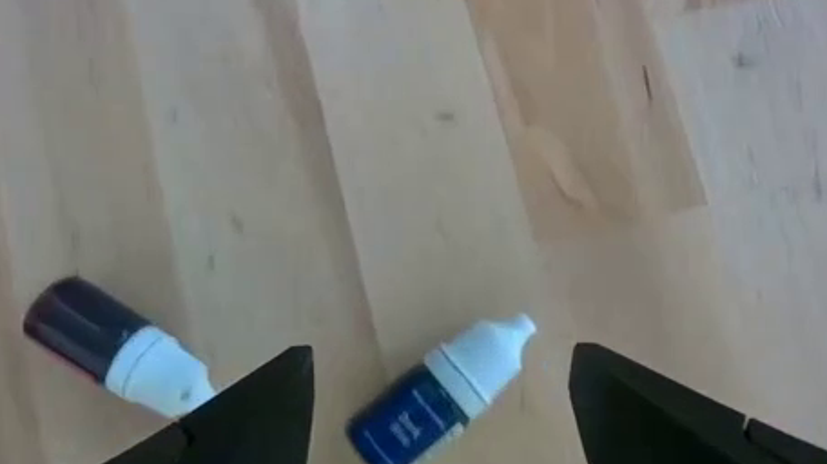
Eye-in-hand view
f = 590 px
The forward offset of the white cap at 472,363 from the gripper's fingertips along the approach axis is 2 centimetres.
